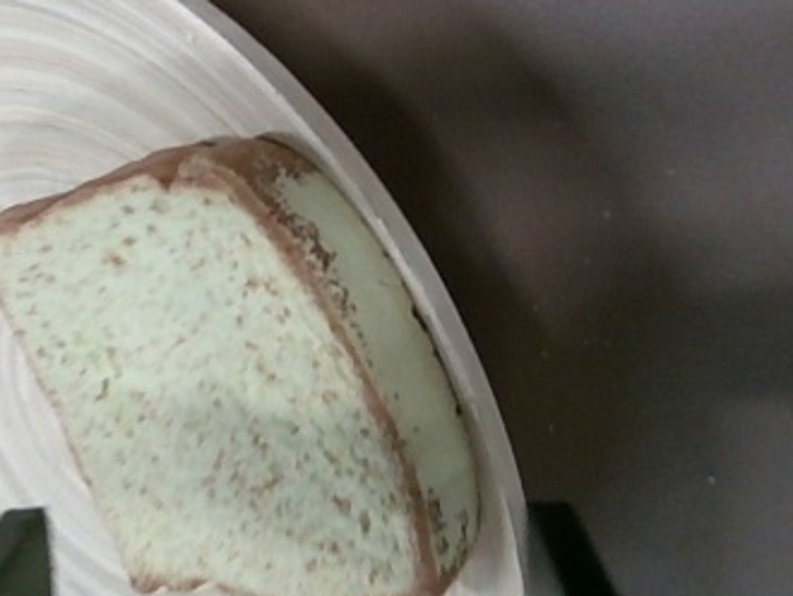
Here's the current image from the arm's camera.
in the cam frame, jaws up or down toward the toast at pixel (222, 392)
=> up
Moving forward 2.9 inches along where it's aimed, does the hand stay short of the toast at pixel (222, 392)? Reply YES or NO.
=> NO
